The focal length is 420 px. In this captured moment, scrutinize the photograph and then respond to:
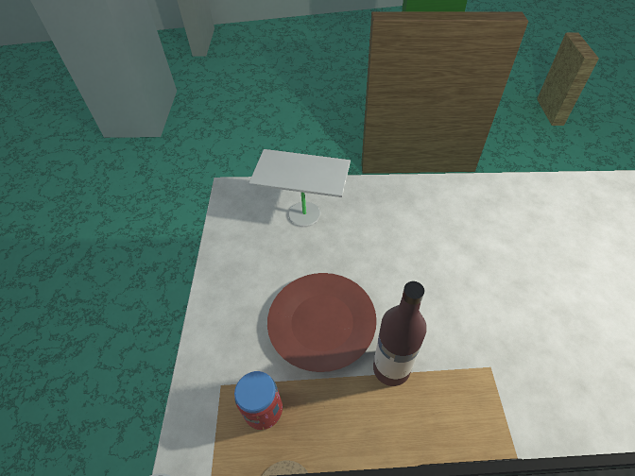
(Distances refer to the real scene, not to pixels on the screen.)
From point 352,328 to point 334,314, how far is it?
0.051 metres

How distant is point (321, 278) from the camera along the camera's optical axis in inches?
37.58

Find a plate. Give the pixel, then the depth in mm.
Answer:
(321, 322), 901 mm

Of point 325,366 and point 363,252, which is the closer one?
point 325,366

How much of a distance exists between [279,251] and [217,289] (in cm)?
16.7

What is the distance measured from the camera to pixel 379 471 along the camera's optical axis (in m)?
0.276

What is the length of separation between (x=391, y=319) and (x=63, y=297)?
5.912ft

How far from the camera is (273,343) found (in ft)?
2.818

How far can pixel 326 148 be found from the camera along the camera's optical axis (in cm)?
254.2

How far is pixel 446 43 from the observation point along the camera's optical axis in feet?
5.879

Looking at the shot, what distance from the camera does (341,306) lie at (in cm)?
92.2

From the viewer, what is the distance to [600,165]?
2389 millimetres

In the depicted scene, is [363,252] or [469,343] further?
[363,252]

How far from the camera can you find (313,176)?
0.963 metres

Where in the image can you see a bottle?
(401,337)

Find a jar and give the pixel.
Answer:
[258, 399]

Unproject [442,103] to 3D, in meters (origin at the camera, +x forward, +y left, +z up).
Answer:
(2.026, -0.616, 0.660)

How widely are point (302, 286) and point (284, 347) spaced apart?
146 mm

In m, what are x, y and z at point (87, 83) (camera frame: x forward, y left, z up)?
(2.362, 1.236, 0.832)

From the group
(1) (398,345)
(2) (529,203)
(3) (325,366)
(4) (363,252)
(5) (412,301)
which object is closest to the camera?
(5) (412,301)
